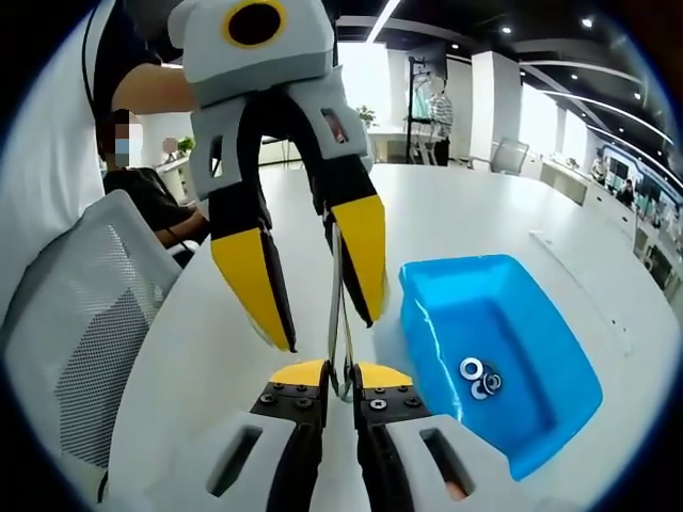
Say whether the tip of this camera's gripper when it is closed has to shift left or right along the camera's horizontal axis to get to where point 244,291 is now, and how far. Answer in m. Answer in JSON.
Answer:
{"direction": "left", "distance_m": 0.040}

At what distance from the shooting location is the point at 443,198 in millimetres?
419

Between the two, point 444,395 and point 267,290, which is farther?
point 444,395

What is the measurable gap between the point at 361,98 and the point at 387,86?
551 millimetres

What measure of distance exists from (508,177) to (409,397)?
89.4 centimetres

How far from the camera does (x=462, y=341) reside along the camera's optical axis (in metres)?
0.162

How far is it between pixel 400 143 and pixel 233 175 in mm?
2804

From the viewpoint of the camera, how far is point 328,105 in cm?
9.4

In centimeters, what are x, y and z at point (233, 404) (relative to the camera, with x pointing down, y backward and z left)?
(10.6, -12.7, 8.1)

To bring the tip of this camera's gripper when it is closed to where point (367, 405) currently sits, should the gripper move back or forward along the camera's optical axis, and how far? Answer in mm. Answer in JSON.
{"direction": "back", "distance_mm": 57}

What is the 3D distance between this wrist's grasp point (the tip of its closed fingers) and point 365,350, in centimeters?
4.6

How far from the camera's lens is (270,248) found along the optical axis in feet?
0.271

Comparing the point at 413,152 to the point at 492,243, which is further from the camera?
the point at 413,152

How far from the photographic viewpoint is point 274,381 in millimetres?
82

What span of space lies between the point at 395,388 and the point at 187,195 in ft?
12.601

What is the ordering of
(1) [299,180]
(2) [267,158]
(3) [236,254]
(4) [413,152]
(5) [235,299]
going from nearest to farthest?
1. (3) [236,254]
2. (5) [235,299]
3. (1) [299,180]
4. (4) [413,152]
5. (2) [267,158]

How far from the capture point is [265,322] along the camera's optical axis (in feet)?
0.255

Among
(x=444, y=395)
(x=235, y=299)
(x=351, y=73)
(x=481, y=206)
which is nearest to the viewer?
(x=444, y=395)

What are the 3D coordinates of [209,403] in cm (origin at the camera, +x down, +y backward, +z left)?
(10.9, -12.4, 10.2)

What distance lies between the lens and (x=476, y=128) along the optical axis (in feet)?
10.073

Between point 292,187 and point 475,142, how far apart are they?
424.8 centimetres

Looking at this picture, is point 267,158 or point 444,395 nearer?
point 444,395

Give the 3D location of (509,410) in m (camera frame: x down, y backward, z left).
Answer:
(0.111, -0.104, -0.123)

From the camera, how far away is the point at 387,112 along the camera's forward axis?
334.6 centimetres

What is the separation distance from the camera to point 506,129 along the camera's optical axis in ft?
8.993

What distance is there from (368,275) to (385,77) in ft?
14.493

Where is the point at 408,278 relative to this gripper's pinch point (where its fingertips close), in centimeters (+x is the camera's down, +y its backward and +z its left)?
(-4.9, -3.0, -4.2)
